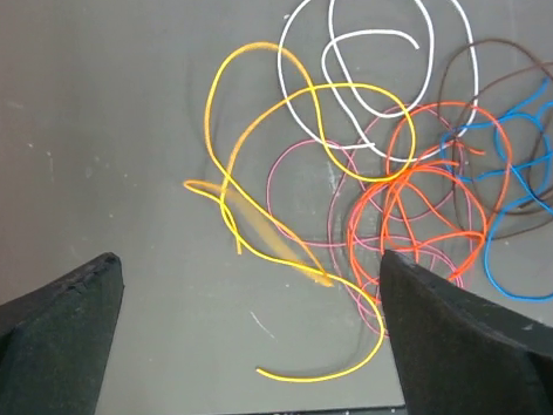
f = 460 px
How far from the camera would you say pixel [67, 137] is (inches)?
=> 11.3 in
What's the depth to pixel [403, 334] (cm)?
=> 12.7 cm
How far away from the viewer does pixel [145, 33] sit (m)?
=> 0.288 m
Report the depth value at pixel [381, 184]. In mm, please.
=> 336 mm
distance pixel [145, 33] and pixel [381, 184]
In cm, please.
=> 19.2 cm
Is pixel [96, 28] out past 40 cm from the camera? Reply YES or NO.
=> NO
